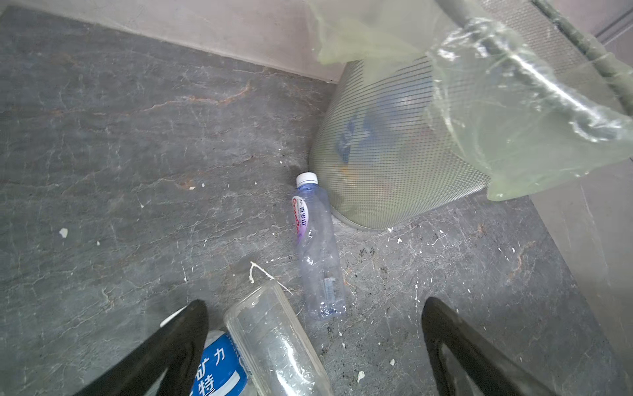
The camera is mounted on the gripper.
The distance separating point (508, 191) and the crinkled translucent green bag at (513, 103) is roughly 4.9 in.
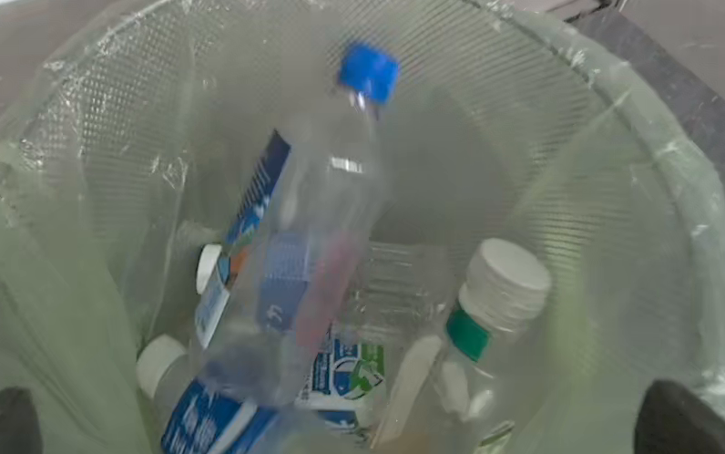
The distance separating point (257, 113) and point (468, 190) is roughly 5.0 in.
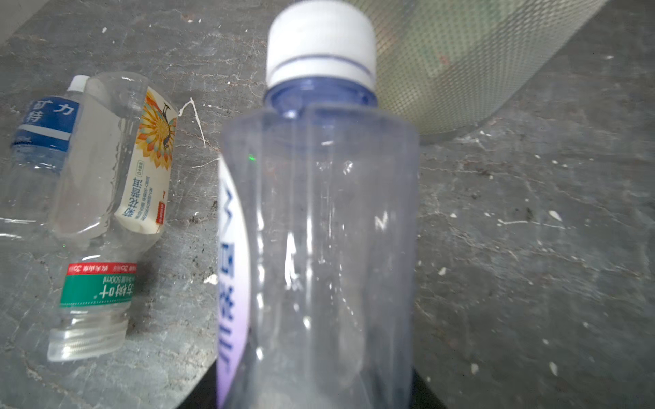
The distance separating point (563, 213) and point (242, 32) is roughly 14.7 in.
